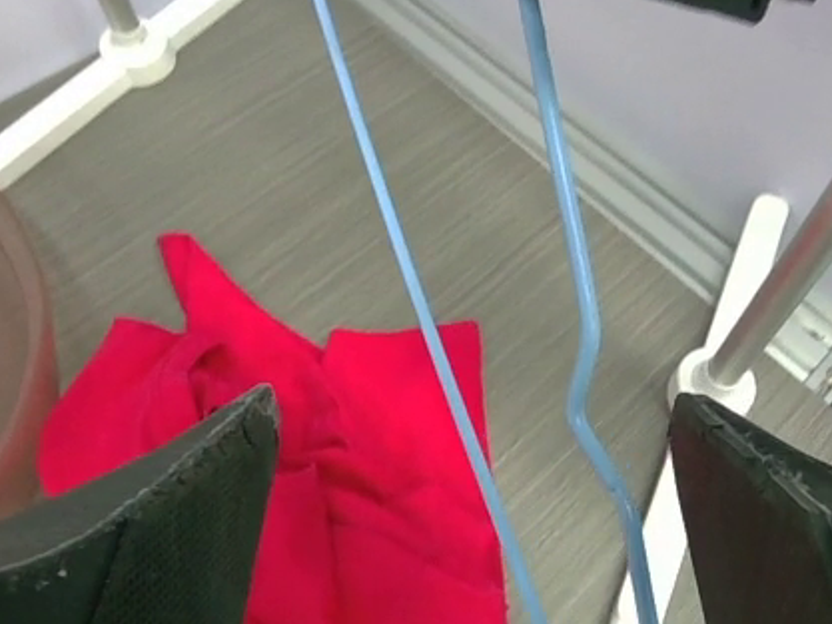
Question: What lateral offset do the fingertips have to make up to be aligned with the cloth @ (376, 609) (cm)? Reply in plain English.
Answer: The left/right displacement of the cloth @ (376, 609) relative to the tool tip is 6.4cm left.

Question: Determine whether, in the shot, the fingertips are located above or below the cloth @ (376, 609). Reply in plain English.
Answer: The fingertips appear above the cloth @ (376, 609) in the shot.

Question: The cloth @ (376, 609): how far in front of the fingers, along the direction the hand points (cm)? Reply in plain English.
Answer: The fingertips would draw even with the cloth @ (376, 609) after a forward move of 6.7cm.

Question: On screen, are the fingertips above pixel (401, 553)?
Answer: Yes.

